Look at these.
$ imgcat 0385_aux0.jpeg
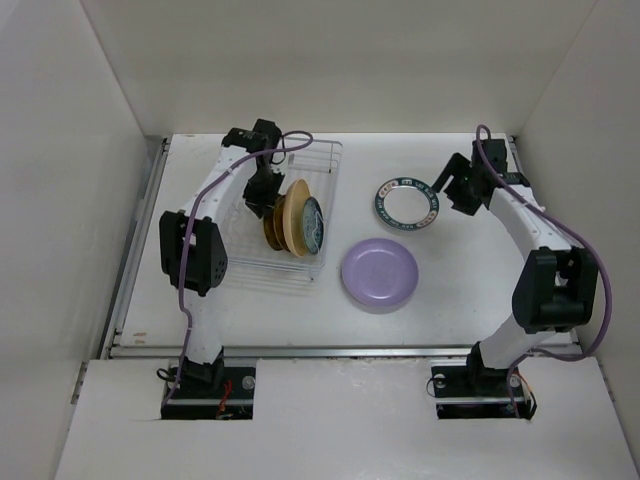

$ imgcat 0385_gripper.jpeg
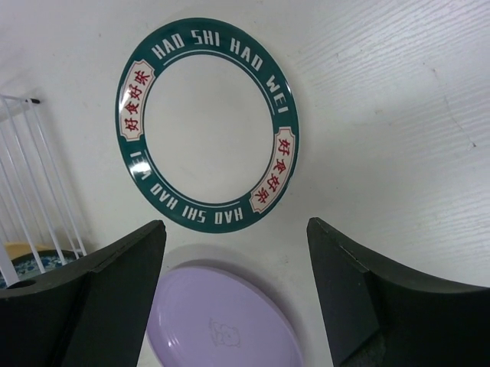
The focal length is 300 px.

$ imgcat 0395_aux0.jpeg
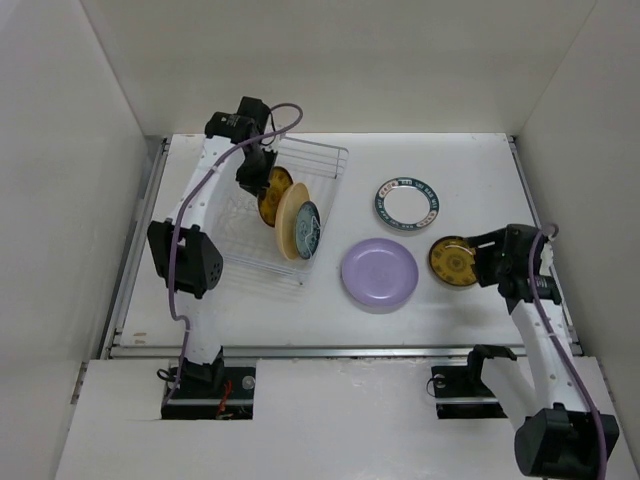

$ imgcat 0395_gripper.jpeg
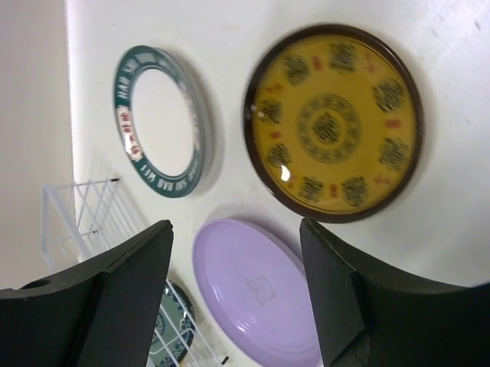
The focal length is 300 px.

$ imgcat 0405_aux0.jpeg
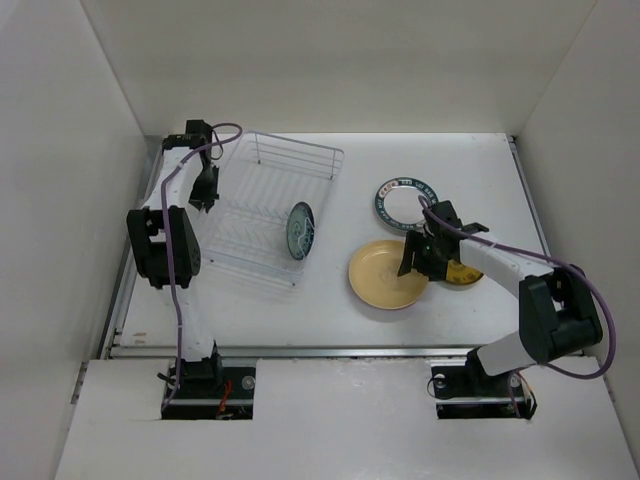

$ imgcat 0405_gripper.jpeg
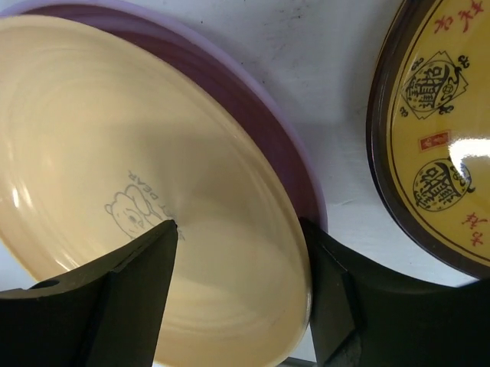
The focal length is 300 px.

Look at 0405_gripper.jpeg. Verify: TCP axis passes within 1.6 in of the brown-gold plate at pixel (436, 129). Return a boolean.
False
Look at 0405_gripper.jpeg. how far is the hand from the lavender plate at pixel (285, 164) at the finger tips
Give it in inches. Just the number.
1.5
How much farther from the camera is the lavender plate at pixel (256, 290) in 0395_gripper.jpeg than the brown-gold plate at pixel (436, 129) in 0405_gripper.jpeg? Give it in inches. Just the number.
10.1
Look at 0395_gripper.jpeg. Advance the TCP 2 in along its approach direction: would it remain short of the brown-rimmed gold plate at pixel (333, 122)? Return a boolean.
True
